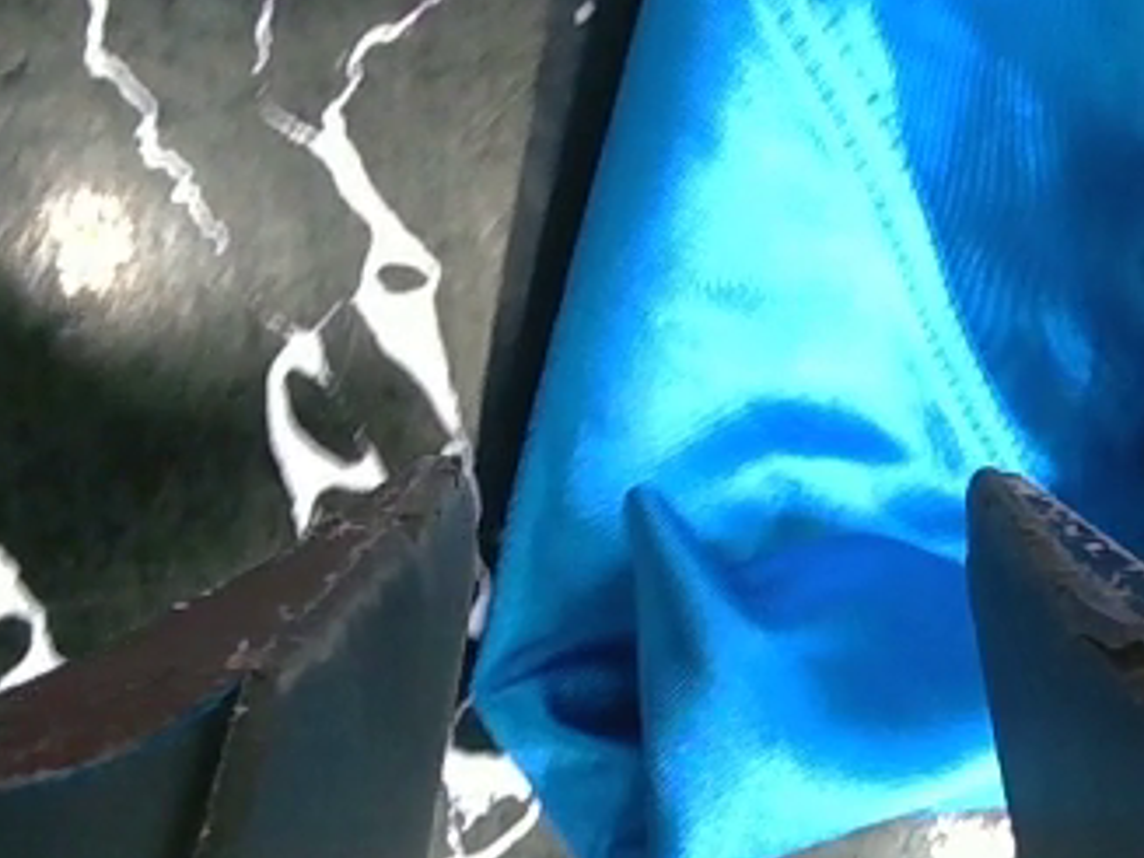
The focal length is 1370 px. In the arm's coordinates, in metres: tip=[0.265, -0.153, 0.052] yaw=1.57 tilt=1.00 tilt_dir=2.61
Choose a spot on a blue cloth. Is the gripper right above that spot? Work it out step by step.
Blue cloth: at (893, 253)
Where the gripper would land: (558, 461)
Gap right in the picture ≈ 0.052 m
Gap up in the picture ≈ 0.027 m
Picture right, in the arm's axes = (cos(yaw), sin(yaw)) = (cos(1.57), sin(1.57)) = (0.001, 1.000)
Picture up, in the arm's axes = (-sin(yaw), cos(yaw)) = (-1.000, 0.001)
Move = gap right × picture right + gap up × picture up = 0.052 × (0.001, 1.000) + 0.027 × (-1.000, 0.001) = (-0.027, 0.052) m
Target = tip + move = (0.265, -0.153) + (-0.027, 0.052) = (0.238, -0.101) m
Length of the move = √((-0.027)² + 0.052²) = 0.059 m
Lined up (within 0.02 m)? 0.059 ≥ 0.02, so no
